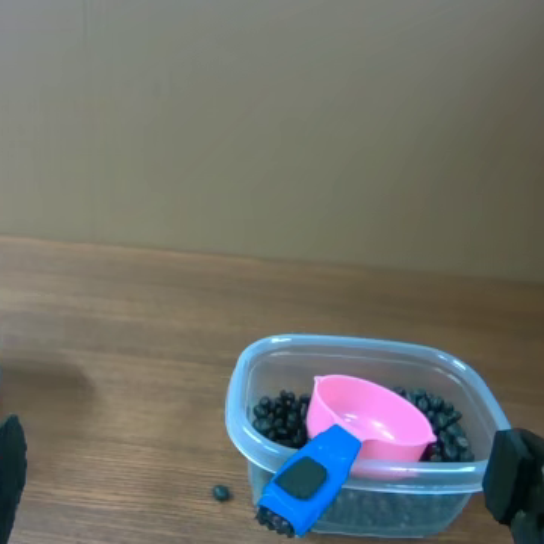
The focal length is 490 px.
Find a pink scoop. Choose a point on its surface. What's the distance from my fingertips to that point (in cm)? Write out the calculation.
Where the fingertips would meet: pixel (262, 451), depth ≈ 9.5 cm
Pink scoop: pixel (354, 405), depth ≈ 32.2 cm
Forward = object depth - fingertip depth = 32.2 - 9.5 = 22.7 cm
Right of the fingertips ≈ 6.0 cm
Down from the fingertips ≈ 5.4 cm
Total distance = √(forward² + right² + down²) = √(22.7² + 6.0² + 5.4²) = 24.1 cm
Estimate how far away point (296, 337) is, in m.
0.338
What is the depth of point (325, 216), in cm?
61.5
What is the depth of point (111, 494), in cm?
29.9
